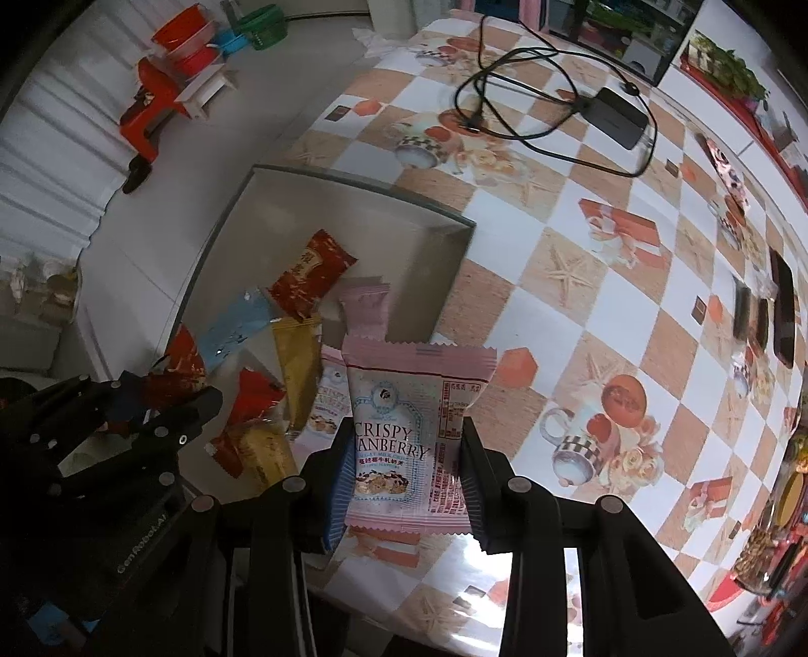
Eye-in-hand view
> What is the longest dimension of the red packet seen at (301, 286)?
About 6.5 cm, I think.
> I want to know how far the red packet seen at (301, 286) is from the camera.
Close to 21.4 cm.
